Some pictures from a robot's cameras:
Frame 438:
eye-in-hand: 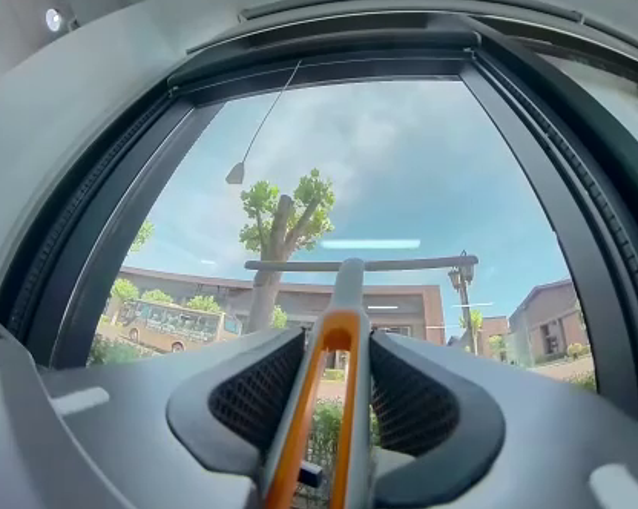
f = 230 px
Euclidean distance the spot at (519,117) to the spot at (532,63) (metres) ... 0.125
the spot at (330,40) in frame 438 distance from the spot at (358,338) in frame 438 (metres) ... 0.586
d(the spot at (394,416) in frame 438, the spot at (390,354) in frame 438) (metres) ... 0.026
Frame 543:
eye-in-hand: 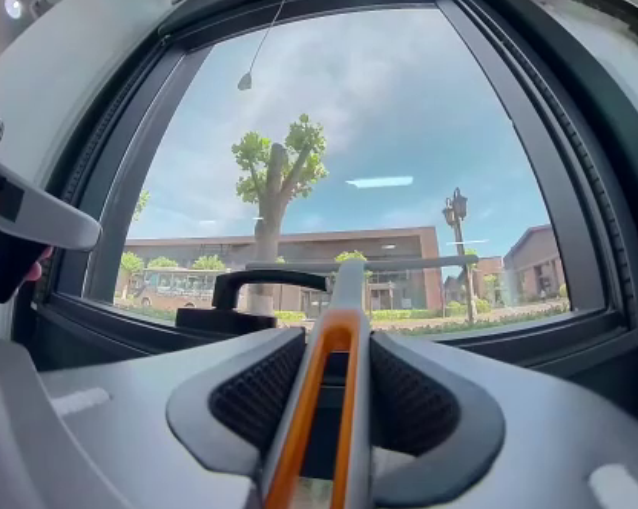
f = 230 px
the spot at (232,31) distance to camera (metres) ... 0.452
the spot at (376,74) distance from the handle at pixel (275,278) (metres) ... 0.396
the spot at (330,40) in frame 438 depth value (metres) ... 0.387
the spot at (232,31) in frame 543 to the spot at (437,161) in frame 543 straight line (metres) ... 0.664
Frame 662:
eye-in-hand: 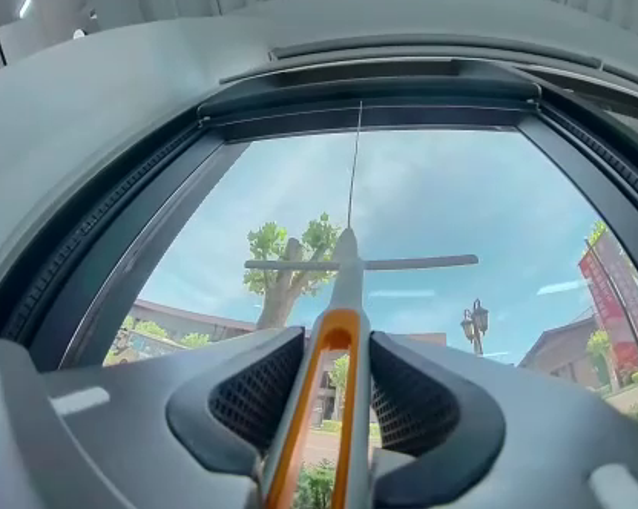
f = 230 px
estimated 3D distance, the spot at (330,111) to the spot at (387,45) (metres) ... 0.799
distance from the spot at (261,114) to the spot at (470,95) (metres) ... 0.458
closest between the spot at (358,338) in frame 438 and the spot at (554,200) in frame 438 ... spot at (358,338) in frame 438
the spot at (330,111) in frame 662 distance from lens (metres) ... 0.412
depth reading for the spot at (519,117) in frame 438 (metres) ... 0.239
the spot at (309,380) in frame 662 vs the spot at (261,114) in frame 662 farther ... spot at (261,114) in frame 662
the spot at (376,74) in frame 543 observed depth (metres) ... 0.338
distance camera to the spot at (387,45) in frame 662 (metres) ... 0.767
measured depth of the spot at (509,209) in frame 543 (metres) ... 0.232
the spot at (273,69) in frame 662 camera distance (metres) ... 0.525
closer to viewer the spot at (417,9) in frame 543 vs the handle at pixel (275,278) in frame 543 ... handle at pixel (275,278) in frame 543
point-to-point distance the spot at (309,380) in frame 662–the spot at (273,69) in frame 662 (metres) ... 0.723
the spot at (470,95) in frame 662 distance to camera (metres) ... 0.348
